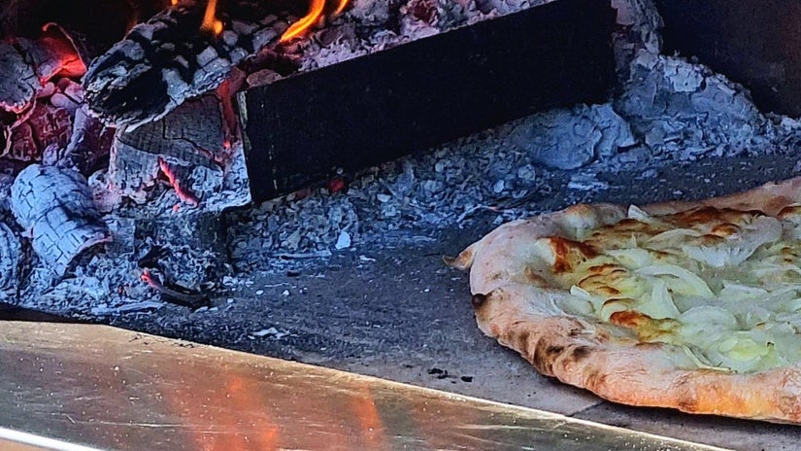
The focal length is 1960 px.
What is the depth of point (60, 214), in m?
2.664
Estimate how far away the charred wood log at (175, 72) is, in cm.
279.5
